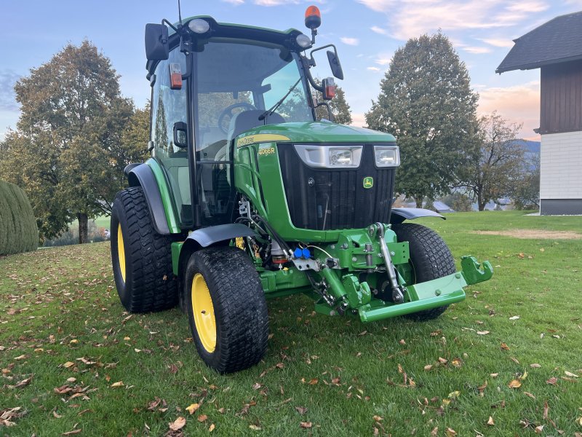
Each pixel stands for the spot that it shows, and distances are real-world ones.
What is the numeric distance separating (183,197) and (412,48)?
2347 centimetres

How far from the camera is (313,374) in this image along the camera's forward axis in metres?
3.16

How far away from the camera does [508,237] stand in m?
10.3

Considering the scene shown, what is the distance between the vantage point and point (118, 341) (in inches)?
161

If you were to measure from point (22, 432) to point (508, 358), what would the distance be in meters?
3.30

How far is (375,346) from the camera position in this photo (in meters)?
3.59

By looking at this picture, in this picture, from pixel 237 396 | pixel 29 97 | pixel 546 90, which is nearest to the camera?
pixel 237 396

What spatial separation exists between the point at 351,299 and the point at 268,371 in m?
0.86

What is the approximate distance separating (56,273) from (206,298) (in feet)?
19.4

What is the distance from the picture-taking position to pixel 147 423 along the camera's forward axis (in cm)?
268

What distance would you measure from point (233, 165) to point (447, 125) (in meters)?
20.7

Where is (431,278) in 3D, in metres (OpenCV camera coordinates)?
(1.19, 0.51, 3.73)

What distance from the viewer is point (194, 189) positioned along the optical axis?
12.8 feet

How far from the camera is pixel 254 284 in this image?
10.2 feet

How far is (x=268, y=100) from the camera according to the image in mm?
4289

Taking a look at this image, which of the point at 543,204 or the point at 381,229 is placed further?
the point at 543,204

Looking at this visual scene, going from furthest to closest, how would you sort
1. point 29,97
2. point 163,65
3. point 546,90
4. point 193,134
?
point 29,97 > point 546,90 > point 163,65 > point 193,134

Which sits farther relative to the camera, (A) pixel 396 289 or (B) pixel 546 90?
(B) pixel 546 90

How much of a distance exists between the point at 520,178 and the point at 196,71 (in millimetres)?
31140

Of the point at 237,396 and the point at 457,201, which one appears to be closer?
the point at 237,396

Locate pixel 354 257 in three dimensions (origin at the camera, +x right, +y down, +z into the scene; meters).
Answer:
(0.46, 0.28, 3.17)

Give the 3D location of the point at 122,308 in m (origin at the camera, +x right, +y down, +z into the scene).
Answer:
(-1.98, 1.05, 5.14)

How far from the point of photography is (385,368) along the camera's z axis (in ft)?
10.4
